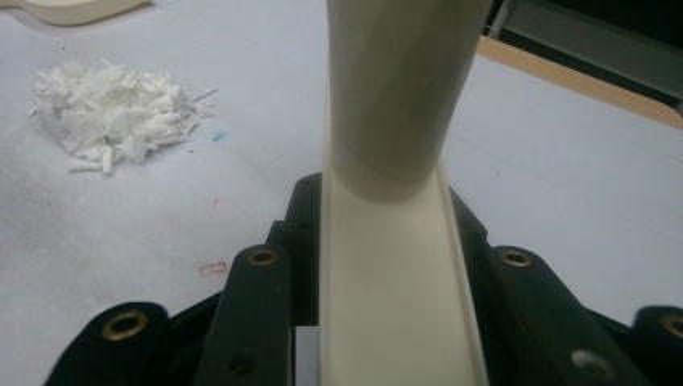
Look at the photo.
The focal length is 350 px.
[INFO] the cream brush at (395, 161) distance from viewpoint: 8.1 cm
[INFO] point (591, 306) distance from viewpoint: 20.1 cm
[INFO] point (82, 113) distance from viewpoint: 21.9 cm
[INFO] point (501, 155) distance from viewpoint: 27.7 cm
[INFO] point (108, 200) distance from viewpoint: 20.8 cm
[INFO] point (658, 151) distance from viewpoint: 30.4 cm
